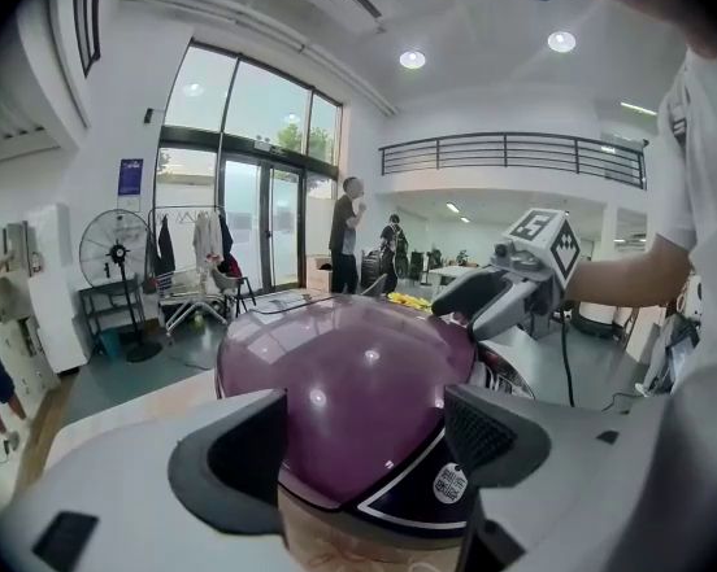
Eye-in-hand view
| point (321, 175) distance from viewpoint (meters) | 3.99 |
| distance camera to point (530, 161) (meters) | 2.77 |
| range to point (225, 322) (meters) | 2.11 |
